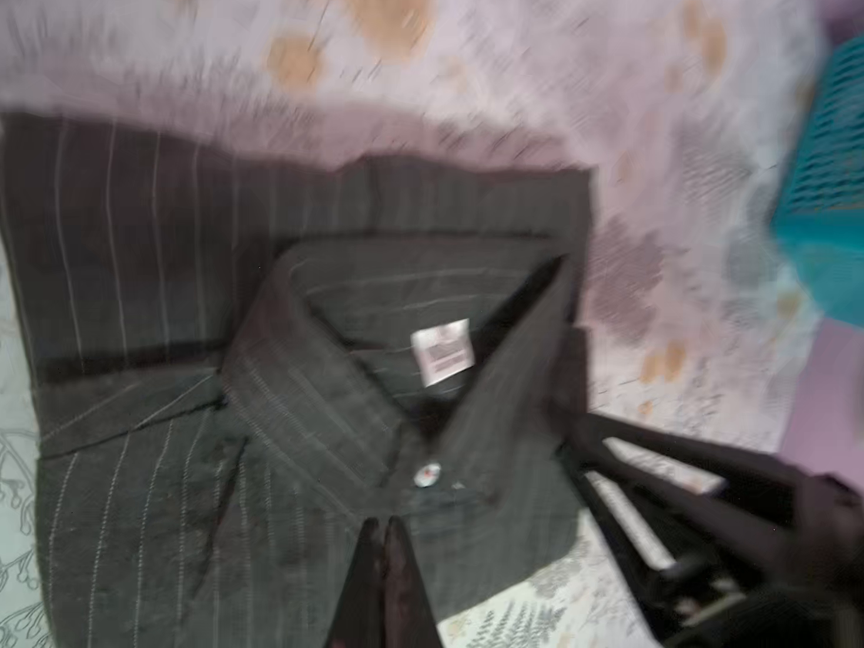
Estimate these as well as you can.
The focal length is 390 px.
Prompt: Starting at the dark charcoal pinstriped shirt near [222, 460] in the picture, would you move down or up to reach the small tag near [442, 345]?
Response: up

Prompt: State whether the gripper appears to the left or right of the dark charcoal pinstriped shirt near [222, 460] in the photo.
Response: right

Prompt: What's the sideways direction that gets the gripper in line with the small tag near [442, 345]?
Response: right

